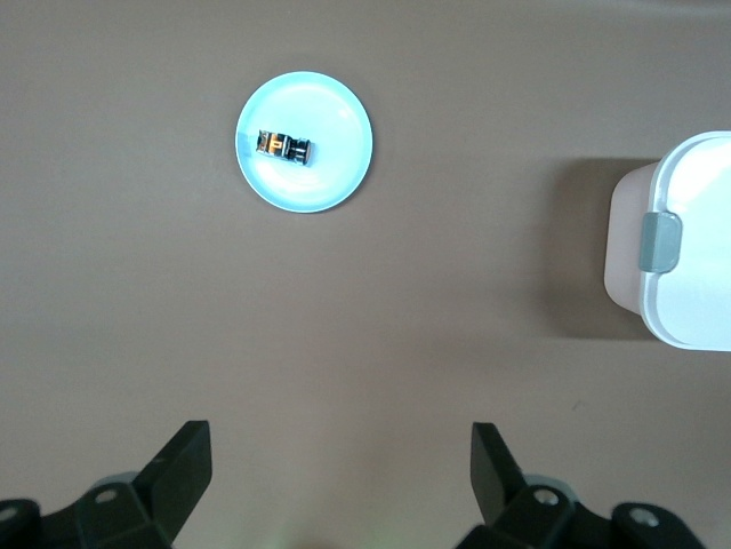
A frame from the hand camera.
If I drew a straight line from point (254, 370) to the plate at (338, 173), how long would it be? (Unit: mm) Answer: Measured point to point, point (254, 370) and the plate at (338, 173) are 311 mm apart.
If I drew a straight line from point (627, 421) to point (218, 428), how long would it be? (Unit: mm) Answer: Measured point to point, point (627, 421) and point (218, 428) are 618 mm apart.
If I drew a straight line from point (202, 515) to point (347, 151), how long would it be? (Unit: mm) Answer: Measured point to point, point (202, 515) and point (347, 151) are 593 mm apart.
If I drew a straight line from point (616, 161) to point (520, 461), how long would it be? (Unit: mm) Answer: Measured point to point, point (616, 161) and point (520, 461) are 460 mm apart.
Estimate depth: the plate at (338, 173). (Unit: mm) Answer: The z-distance from the camera to the plate at (338, 173) is 613 mm.
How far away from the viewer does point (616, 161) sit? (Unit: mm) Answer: In camera coordinates, point (616, 161) has a depth of 615 mm.
